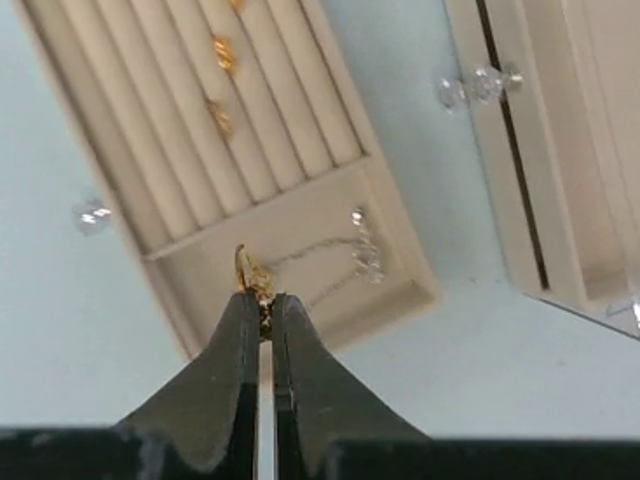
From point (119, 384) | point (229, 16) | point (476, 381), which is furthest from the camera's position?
point (476, 381)

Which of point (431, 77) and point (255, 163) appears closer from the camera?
point (255, 163)

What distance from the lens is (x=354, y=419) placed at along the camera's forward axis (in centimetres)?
8.1

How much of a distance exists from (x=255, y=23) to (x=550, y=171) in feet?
0.514

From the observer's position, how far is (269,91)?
340mm

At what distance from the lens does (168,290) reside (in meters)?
0.341

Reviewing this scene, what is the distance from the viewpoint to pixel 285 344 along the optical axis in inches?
4.28

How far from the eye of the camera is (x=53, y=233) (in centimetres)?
33.8

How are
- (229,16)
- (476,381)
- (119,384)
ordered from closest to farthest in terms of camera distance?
1. (229,16)
2. (119,384)
3. (476,381)

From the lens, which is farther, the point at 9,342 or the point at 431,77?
the point at 431,77

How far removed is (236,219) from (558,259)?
157mm

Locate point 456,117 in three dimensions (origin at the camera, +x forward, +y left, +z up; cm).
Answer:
(37.3, -7.3, 6.6)

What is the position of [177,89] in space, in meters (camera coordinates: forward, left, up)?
(0.328, 0.070, 0.073)

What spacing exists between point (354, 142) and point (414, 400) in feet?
0.490

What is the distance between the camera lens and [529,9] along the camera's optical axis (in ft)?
1.081

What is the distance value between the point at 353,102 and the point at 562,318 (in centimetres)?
17.9

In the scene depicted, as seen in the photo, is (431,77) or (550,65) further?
(431,77)

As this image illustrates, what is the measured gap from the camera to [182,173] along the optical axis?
33.4 cm

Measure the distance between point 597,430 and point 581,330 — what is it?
6.2 centimetres

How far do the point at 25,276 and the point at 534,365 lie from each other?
11.23 inches

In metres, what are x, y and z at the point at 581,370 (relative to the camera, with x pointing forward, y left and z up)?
(0.408, -0.152, -0.076)

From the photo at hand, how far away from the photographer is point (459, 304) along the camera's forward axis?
388mm

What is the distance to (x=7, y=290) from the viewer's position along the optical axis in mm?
337
